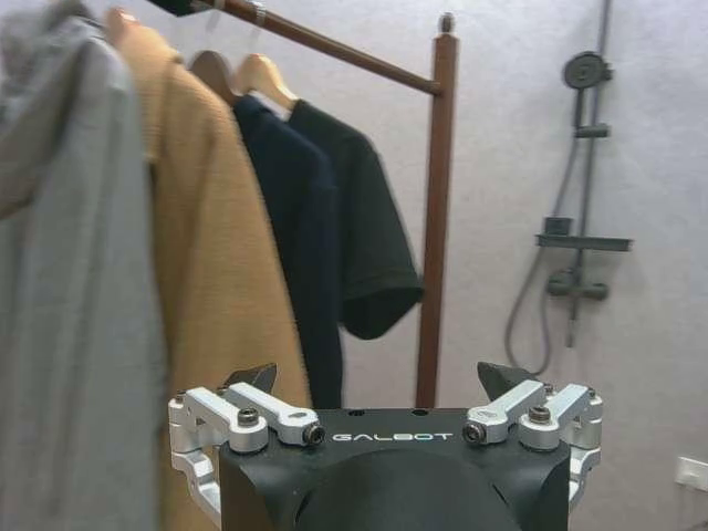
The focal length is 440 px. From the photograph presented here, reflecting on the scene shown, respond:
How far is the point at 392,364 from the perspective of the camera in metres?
1.911

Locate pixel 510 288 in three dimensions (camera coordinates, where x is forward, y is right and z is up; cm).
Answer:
(166.3, 58.5, -6.0)

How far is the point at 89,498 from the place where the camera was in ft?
0.843

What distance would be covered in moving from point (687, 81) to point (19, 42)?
68.00 inches

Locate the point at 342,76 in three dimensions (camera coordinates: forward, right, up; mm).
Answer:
(1942, -66, 874)

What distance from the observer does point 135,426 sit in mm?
284

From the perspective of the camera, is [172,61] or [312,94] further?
[312,94]

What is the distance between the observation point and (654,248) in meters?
1.445

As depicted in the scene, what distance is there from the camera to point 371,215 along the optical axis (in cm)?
47.4

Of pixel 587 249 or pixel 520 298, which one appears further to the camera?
pixel 520 298

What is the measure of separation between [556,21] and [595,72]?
35.2cm

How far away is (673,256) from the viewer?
1423 millimetres

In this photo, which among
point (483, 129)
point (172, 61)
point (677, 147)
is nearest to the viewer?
point (172, 61)

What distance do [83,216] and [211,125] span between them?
0.125m

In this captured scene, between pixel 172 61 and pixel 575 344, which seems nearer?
pixel 172 61

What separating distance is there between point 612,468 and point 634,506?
13.8 cm

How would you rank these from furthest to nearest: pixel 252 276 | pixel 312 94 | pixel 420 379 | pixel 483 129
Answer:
pixel 312 94
pixel 483 129
pixel 420 379
pixel 252 276

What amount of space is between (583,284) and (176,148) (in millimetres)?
1509

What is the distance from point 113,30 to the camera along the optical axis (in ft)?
1.454

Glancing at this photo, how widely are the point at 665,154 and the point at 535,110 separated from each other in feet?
1.457

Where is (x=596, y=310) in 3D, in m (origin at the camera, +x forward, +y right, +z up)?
(1.535, 0.846, -0.134)

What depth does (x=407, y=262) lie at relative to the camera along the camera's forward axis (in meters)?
0.472

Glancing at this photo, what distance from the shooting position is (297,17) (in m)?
2.017
